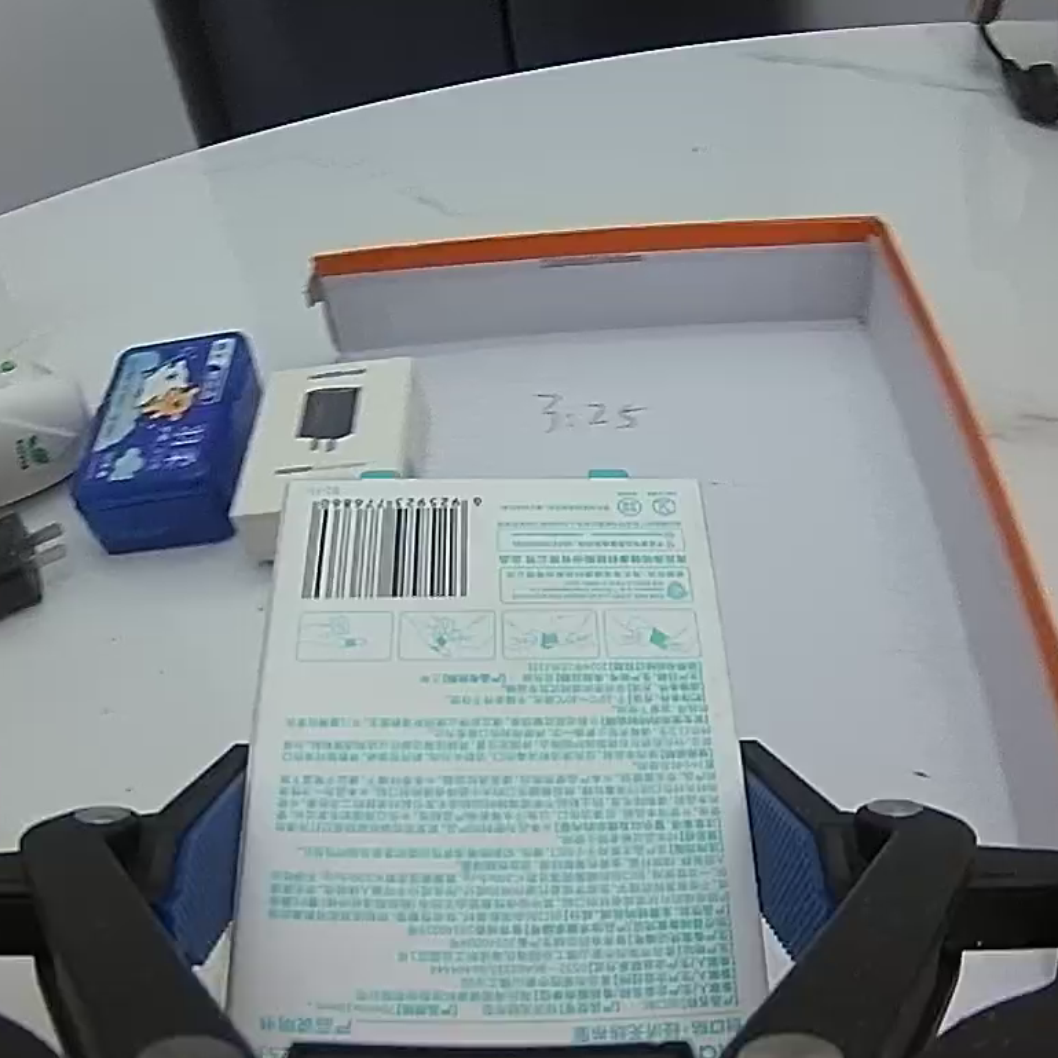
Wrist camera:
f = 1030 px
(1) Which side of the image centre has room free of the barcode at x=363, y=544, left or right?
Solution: right
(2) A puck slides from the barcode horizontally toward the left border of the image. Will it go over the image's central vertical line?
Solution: no
